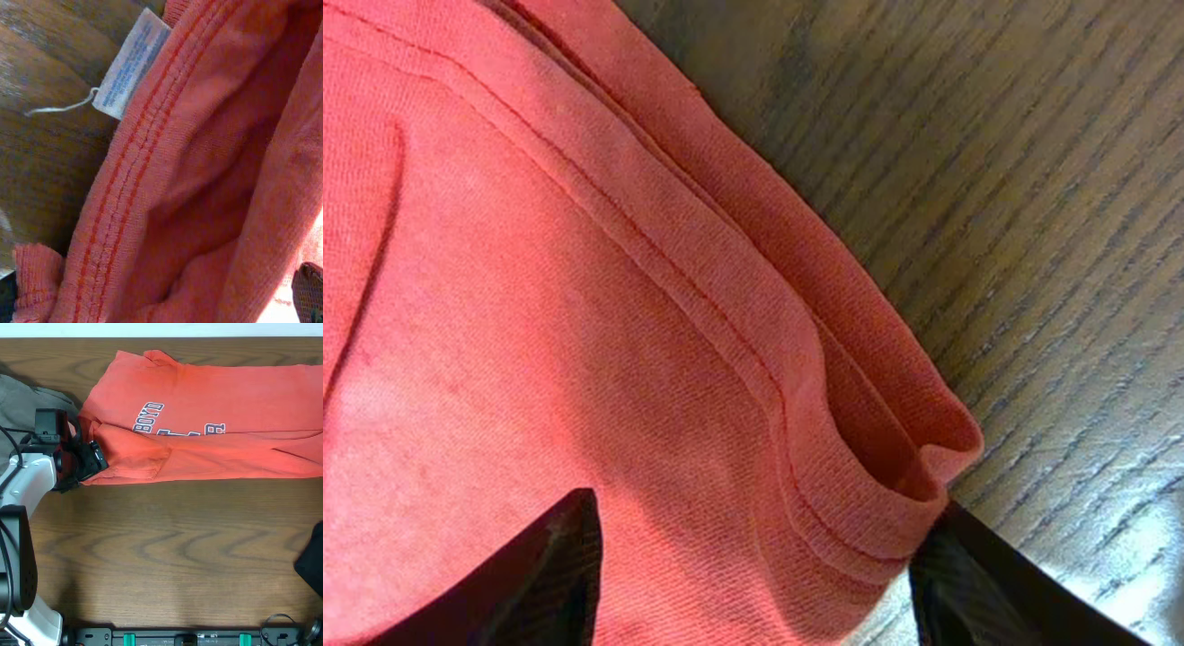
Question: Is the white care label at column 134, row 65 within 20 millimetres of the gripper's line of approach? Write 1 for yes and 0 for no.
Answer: 0

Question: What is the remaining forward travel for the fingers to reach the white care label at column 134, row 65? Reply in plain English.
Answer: 32 millimetres in the pointing direction.

